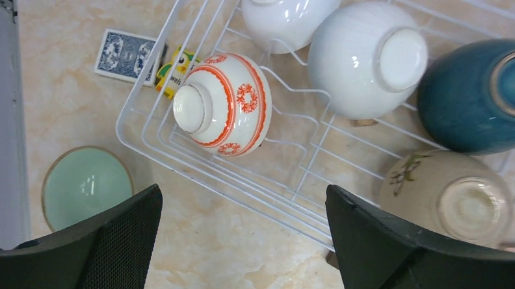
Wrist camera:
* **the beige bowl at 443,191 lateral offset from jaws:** 7.1 in right
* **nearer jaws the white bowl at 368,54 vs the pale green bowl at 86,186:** The white bowl
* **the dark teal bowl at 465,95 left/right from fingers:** 8.3 in right
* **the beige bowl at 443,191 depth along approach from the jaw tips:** 2.2 in
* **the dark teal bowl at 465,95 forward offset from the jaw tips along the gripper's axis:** 5.2 in
